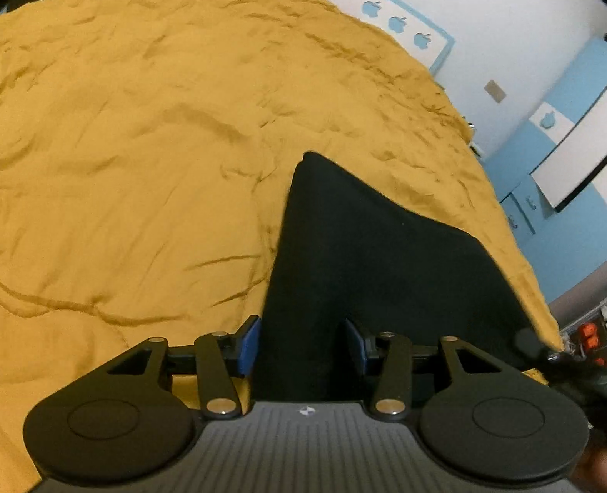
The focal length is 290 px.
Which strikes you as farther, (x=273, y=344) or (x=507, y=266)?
(x=507, y=266)

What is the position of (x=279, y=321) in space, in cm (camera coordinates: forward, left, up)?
(15.4, 1.3, -4.1)

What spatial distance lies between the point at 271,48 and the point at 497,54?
1648 millimetres

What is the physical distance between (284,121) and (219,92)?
0.297 feet

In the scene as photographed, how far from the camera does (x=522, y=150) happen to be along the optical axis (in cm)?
146.6

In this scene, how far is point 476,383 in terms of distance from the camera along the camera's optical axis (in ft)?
0.20

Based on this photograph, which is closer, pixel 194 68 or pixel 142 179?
pixel 142 179

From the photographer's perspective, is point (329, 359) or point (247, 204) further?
point (247, 204)

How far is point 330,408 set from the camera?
0.200 feet

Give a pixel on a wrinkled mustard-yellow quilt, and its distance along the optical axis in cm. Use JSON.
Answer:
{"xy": [132, 159], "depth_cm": 19.2}

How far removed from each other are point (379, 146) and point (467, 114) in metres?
1.71

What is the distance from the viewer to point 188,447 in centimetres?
4.7

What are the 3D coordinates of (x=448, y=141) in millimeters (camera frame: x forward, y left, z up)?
(778, -447, 331)

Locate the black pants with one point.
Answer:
(374,267)

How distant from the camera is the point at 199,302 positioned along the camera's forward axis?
159 millimetres

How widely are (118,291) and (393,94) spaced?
0.89 metres

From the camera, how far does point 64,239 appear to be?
0.441ft

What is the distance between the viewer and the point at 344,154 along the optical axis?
34.3 cm

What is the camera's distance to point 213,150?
240mm
